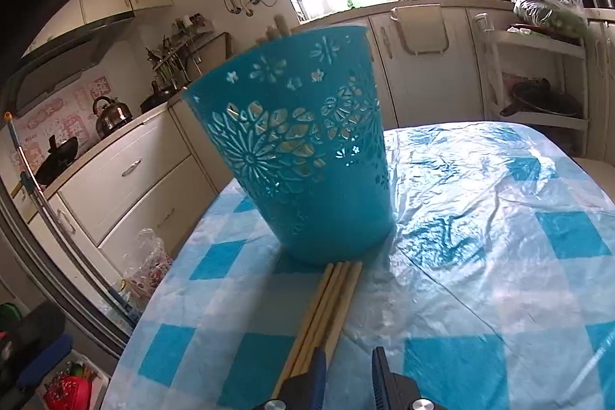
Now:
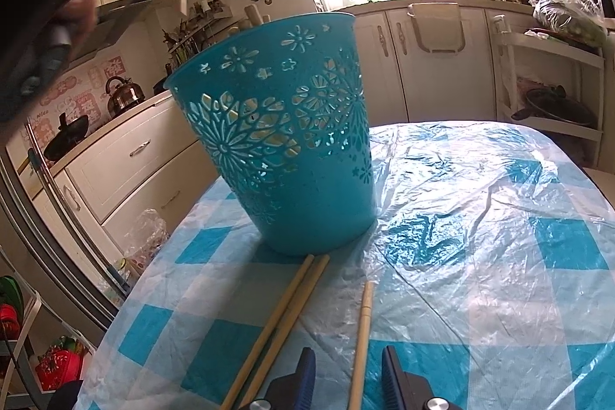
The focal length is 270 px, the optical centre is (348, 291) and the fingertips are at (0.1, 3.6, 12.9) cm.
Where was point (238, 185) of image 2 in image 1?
[262, 196]
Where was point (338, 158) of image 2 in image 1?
[363, 167]
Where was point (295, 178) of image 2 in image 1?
[323, 187]
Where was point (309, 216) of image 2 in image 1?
[335, 224]
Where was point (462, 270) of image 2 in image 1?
[484, 266]
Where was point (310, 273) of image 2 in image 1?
[334, 280]
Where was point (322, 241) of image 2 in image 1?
[345, 248]
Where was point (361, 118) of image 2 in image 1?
[380, 127]
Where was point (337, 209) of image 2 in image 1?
[361, 216]
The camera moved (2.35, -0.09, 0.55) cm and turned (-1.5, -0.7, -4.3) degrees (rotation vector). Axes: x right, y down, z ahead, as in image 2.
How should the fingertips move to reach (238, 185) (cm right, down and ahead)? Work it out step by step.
Same point in image 1: (262, 196)
Lens distortion: too large to triangulate
Depth by eye ~ 15.6 cm
Right of the camera ~ -7.3 cm
Down from the camera ~ -6.9 cm
From the fingertips = (right, down, depth) - fingertips = (-7.3, -6.9, 15.6) - (0.1, 3.6, 12.9) = (-7.4, -10.5, 2.7) cm
Between the fingers? no
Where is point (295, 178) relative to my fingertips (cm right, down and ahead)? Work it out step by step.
Same point in image 1: (323, 187)
Lens distortion: too large to triangulate
Depth by eye ~ 15.1 cm
Right of the camera ~ -3.2 cm
Down from the camera ~ -6.8 cm
From the fingertips = (right, down, depth) - fingertips = (-3.2, -6.8, 15.1) - (0.1, 3.6, 12.9) = (-3.3, -10.4, 2.2) cm
Between the fingers? no
